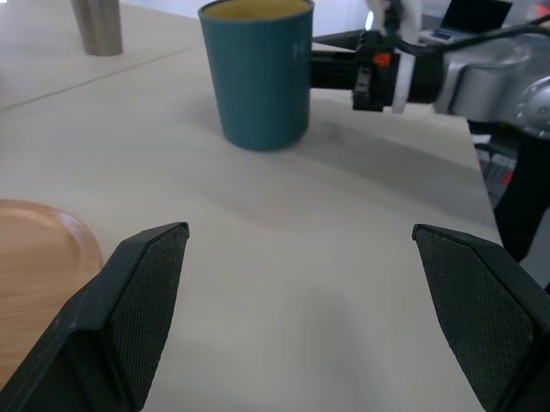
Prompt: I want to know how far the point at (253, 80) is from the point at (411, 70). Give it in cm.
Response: about 11 centimetres

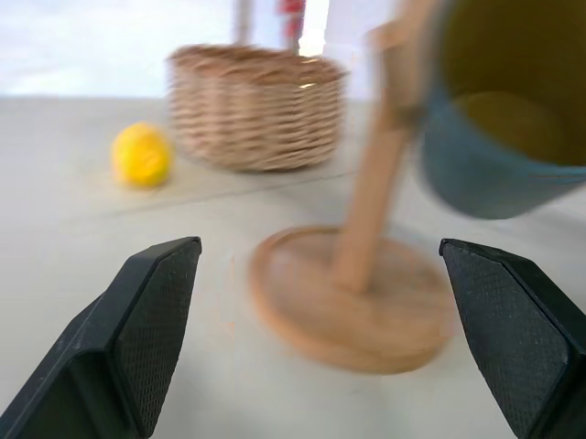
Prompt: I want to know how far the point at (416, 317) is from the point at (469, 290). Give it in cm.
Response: about 13 centimetres

